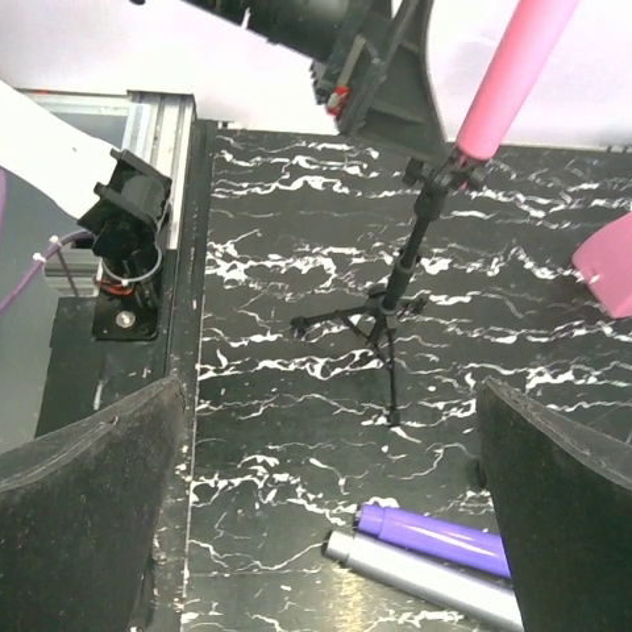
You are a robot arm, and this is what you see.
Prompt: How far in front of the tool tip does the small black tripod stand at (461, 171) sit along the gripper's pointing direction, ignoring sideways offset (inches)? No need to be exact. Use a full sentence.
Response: The remaining forward travel before the fingers are even with the small black tripod stand at (461, 171) is 10 inches.

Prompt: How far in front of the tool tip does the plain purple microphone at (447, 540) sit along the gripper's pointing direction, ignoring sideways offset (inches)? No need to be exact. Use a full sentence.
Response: The remaining forward travel before the fingers are even with the plain purple microphone at (447, 540) is 3 inches.

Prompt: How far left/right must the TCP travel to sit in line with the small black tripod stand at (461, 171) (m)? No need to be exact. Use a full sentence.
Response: The left/right gap between the gripper fingers and the small black tripod stand at (461, 171) measures 0.10 metres right.

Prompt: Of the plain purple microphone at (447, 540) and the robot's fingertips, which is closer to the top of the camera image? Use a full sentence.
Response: The robot's fingertips are nearer the top of the camera image than the plain purple microphone at (447, 540).

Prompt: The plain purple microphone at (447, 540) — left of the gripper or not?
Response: no

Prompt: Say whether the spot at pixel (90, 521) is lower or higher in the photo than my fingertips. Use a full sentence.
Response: The spot at pixel (90, 521) is lower in the photo.

